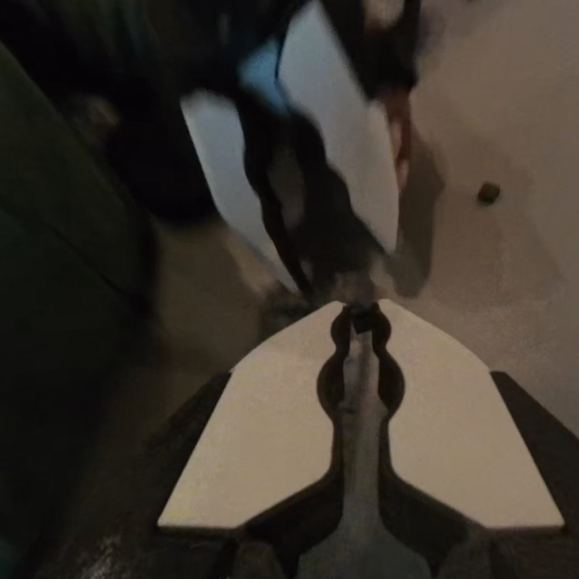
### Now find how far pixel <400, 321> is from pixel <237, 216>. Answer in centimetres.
10.8 centimetres

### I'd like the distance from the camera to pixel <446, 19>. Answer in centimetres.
It's 25.8 centimetres away.

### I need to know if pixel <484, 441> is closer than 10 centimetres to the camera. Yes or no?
Yes

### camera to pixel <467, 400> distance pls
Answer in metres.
It's roughly 0.079 metres from the lens.

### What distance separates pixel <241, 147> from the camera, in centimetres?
Roughly 18.9 centimetres from the viewpoint.

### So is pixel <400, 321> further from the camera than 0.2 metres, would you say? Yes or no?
No

